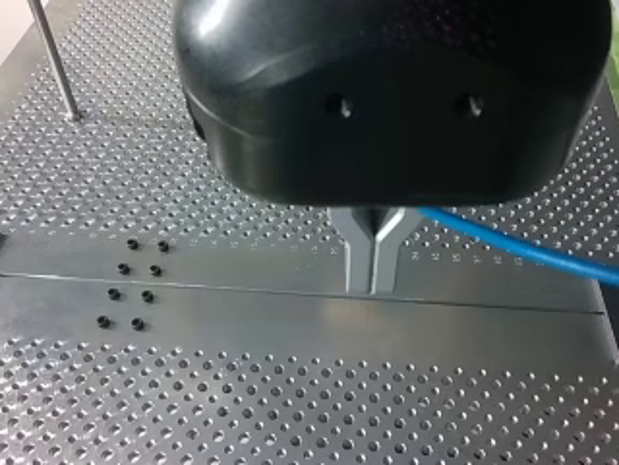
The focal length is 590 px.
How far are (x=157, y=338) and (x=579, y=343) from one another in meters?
0.367

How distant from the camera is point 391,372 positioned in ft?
1.597

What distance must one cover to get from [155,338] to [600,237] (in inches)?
17.41

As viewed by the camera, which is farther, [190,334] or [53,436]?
[190,334]

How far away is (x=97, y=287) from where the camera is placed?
1.799 ft

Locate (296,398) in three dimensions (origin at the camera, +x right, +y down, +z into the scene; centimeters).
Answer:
(-1.0, 13.4, 47.2)

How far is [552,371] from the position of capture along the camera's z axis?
487mm

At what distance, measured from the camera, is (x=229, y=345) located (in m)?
0.506

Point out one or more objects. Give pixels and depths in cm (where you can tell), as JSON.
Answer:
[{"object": "blue cable", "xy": [567, 262]}, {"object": "post", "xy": [57, 59], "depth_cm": 66.2}]

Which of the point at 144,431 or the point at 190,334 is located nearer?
the point at 144,431

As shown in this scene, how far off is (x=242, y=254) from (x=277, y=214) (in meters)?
0.064

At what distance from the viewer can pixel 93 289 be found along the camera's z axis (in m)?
0.547

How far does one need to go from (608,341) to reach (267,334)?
0.298 meters

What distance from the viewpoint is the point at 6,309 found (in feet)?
1.748

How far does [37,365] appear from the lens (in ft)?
1.622

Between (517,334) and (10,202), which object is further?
(10,202)

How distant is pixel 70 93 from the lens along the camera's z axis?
69.5 cm

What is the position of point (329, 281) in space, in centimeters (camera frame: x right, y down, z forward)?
(1.9, 4.7, 55.2)
